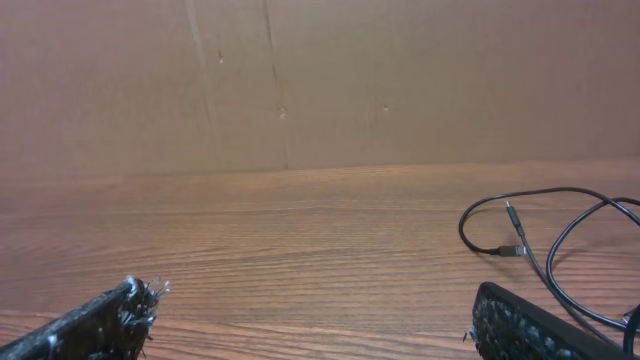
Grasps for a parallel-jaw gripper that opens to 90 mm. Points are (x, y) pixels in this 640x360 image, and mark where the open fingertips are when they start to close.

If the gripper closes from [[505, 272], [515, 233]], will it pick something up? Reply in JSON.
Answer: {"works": false, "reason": "finger_hits_object"}

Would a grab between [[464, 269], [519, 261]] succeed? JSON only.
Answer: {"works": false, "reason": "slips"}

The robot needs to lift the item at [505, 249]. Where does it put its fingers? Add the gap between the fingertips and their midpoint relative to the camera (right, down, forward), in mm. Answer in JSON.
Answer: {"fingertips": [[477, 256], [543, 246]], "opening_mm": 78, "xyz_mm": [219, 83, 365]}

